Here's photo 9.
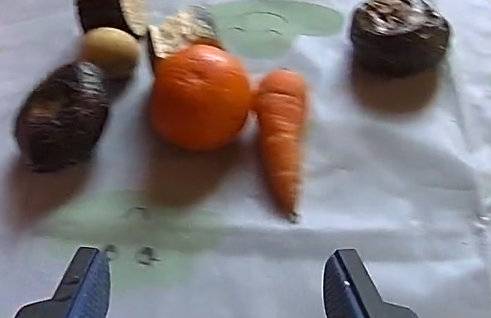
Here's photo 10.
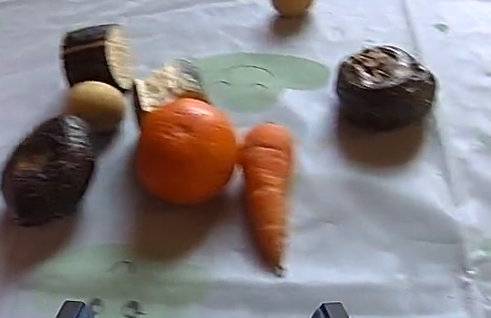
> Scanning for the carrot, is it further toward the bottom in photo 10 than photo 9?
yes
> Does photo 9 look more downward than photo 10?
yes
